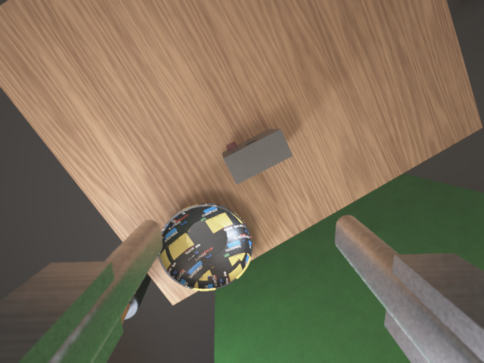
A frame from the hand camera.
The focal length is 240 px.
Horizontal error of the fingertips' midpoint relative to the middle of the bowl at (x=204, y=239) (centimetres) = 22.7 cm
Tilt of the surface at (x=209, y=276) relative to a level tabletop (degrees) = 45°
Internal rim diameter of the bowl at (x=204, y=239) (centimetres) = 21.8 cm
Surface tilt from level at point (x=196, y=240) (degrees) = 0°
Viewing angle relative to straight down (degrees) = 14°
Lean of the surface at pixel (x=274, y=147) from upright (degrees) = 90°
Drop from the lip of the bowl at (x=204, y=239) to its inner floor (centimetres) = 5.7 cm
